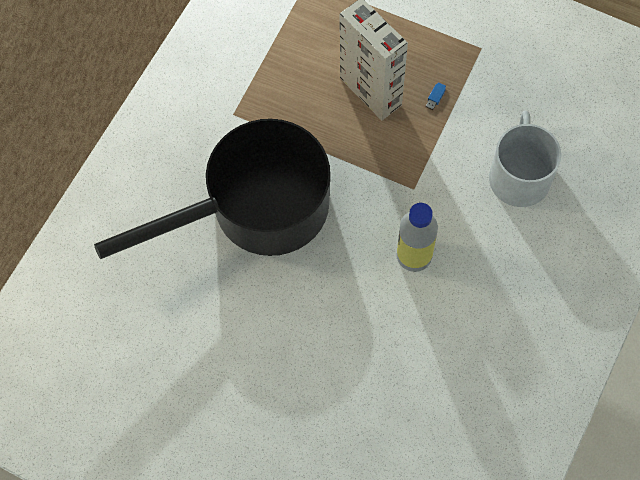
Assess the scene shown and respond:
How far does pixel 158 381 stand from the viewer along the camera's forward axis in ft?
5.117

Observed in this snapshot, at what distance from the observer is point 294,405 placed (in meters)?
1.544

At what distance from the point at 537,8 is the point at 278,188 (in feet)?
1.623

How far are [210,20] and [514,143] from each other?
50.4 cm

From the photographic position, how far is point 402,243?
154.1cm

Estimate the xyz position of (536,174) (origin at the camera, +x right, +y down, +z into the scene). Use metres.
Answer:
(0.311, -0.094, 1.658)

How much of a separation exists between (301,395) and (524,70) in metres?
0.596

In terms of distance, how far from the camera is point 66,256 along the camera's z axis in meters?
1.630

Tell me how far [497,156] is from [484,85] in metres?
0.180

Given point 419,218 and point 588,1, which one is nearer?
point 419,218

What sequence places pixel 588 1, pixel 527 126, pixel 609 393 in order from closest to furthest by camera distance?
pixel 527 126
pixel 588 1
pixel 609 393

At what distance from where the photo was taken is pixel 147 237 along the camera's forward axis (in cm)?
152.2

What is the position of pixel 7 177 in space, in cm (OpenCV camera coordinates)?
(-51.7, -10.3, 190.6)

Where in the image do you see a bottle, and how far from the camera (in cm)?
(417, 238), 150.6 cm

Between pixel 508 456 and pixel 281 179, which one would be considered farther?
pixel 281 179

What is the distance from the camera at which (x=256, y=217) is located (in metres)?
1.642

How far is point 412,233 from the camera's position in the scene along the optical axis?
59.18 inches

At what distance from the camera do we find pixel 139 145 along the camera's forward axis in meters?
1.692

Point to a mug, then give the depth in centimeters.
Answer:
[525,162], 166.5 centimeters
